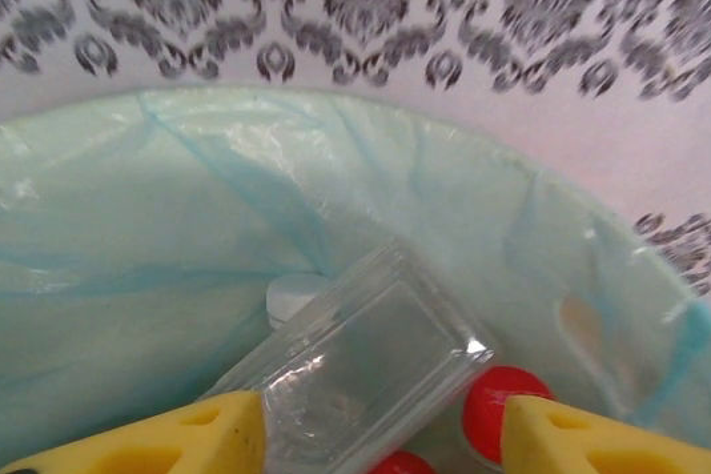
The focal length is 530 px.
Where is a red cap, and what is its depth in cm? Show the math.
Pixel: (502, 382)
Opposite edges: (470, 443), (528, 373)
Span in pixels = sqrt((528 - 470)^2 + (443 - 373)^2) = 91 px
True span: about 3.1 cm
Distance = focal length * true span / span in pixels = 530 * 3.1 / 91 = 18.1 cm
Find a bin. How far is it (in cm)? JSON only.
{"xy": [132, 223], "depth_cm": 19.0}
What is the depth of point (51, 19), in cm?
16.4
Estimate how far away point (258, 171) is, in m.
0.197
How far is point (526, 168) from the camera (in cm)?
17.3
